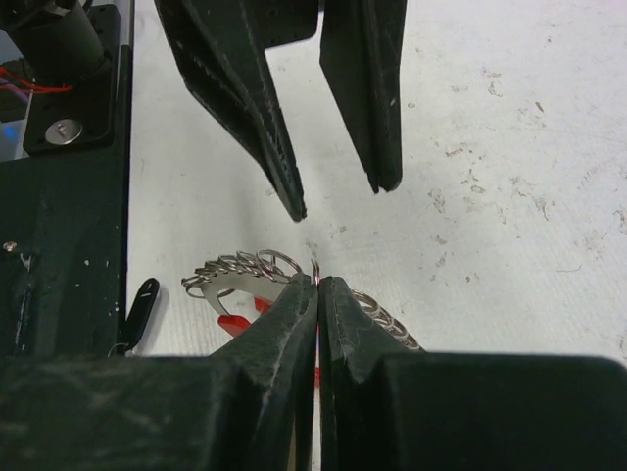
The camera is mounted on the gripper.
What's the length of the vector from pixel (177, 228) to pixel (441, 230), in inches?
7.4
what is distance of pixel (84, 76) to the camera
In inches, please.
15.1
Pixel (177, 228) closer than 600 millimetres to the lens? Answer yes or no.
yes
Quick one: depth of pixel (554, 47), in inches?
15.7
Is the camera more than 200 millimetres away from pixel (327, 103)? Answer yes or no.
yes
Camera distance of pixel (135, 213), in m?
0.320
